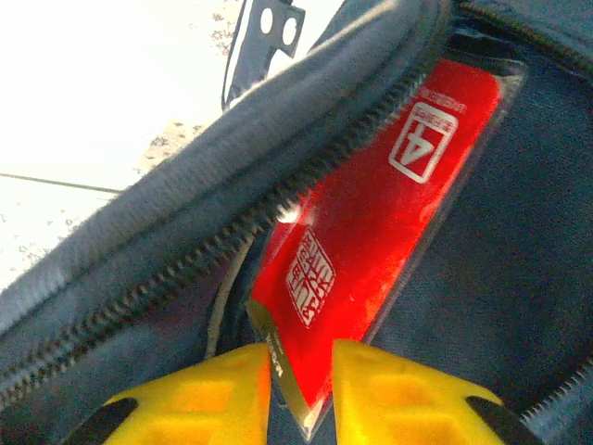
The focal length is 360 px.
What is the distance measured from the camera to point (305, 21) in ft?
0.612

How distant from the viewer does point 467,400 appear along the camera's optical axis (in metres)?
0.062

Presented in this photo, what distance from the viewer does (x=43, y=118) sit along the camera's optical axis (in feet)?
1.660

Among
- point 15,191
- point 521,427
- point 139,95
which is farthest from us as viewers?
point 15,191

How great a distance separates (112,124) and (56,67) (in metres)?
0.121

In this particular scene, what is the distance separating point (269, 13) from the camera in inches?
8.80

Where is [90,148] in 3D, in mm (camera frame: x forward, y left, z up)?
(592, 342, 122)

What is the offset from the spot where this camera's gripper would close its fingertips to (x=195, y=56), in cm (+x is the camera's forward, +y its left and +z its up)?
(35.1, 12.8, 24.2)

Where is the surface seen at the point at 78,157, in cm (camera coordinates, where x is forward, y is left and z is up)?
(60.8, 37.2, 11.2)

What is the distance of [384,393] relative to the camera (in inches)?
2.79

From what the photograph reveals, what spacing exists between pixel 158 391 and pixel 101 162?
66.7 cm

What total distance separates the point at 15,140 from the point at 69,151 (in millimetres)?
70

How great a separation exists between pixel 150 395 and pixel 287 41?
0.636ft

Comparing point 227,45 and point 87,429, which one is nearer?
point 87,429

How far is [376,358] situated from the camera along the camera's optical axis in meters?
0.079

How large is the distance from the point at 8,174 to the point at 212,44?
449 millimetres

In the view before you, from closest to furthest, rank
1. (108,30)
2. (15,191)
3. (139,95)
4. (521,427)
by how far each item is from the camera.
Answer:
(521,427)
(108,30)
(139,95)
(15,191)

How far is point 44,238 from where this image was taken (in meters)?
0.627

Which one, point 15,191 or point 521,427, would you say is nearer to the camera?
point 521,427

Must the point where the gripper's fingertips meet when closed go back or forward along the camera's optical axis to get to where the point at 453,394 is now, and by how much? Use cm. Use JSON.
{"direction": "back", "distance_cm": 2.9}

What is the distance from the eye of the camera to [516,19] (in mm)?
93

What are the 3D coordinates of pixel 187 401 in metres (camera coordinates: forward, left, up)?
(0.069, 0.021, -0.034)

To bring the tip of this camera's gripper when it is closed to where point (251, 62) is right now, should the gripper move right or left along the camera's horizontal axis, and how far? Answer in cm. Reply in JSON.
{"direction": "left", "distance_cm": 3.3}

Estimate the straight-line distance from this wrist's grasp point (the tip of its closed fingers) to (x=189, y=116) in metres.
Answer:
0.528

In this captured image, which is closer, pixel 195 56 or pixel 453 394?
pixel 453 394

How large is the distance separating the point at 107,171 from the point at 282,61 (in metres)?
0.573

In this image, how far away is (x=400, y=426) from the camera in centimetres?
5.8
